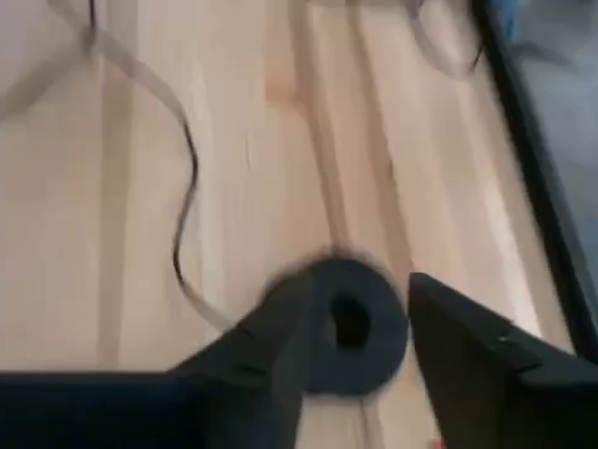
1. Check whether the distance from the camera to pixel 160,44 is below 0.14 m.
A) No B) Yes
A)
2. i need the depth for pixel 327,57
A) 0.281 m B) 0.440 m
A)
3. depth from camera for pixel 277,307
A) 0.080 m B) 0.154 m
A)
